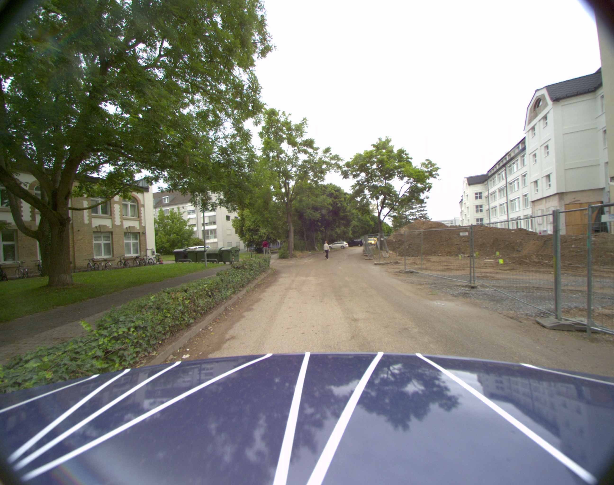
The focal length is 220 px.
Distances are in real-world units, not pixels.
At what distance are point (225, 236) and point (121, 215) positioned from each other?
2942cm

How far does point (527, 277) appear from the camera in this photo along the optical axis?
8619 millimetres

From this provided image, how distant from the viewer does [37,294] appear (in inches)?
275

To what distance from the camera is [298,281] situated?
31.5 feet

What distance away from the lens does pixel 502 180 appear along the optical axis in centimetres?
5109

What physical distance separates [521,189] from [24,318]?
206 feet

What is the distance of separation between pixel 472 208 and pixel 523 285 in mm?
73452

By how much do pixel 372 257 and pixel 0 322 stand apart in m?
19.5

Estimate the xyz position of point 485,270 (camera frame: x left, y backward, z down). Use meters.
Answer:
(-8.54, -10.38, 1.25)

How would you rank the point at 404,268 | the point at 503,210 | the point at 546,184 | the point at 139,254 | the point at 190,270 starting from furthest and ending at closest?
the point at 503,210
the point at 546,184
the point at 139,254
the point at 190,270
the point at 404,268

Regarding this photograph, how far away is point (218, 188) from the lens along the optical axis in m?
5.70

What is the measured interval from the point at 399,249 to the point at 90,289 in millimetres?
24016

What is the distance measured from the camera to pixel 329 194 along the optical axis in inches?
1228

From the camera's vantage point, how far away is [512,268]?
10645mm

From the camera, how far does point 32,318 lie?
199 inches

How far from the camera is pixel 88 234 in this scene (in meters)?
17.6

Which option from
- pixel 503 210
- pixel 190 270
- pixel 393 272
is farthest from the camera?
pixel 503 210

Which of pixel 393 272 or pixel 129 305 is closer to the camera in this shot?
pixel 129 305

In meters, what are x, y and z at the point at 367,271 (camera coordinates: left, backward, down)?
(-3.27, -12.01, 1.48)

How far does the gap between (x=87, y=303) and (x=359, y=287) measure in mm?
8546

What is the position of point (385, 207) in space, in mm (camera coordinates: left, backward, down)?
(-8833, -24773, -4258)

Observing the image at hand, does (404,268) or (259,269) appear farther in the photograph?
(404,268)

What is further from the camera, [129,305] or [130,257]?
[130,257]
